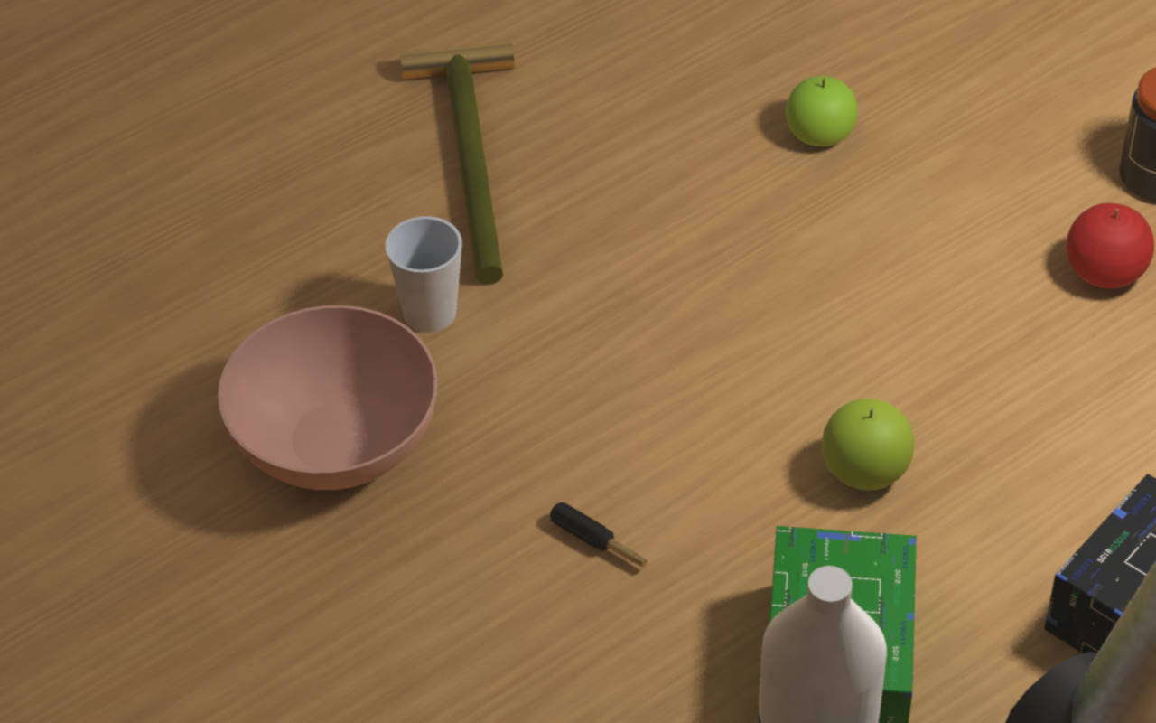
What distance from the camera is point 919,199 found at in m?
2.495

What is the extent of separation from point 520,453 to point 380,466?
0.466 feet

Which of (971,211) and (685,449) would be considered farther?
(971,211)

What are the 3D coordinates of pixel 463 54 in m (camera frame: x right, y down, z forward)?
(-0.112, -0.299, 2.600)

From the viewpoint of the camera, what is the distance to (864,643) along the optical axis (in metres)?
1.855

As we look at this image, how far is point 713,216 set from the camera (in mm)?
2485

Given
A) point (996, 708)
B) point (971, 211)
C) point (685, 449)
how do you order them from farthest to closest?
point (971, 211), point (685, 449), point (996, 708)

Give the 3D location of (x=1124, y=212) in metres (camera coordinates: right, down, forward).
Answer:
(0.489, -0.133, 2.381)

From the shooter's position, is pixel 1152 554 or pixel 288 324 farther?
pixel 288 324

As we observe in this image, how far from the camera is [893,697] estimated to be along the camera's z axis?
6.712 feet

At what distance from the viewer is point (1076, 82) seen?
2594 mm

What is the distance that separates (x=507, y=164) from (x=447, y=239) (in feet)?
0.621

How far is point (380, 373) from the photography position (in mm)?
2339

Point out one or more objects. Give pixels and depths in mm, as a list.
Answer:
- hammer [469, 136]: 2524 mm
- cup [425, 270]: 2323 mm

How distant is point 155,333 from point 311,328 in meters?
0.162

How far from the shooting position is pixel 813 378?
2354 mm

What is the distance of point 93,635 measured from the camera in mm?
2187

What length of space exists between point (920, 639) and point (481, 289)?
537mm
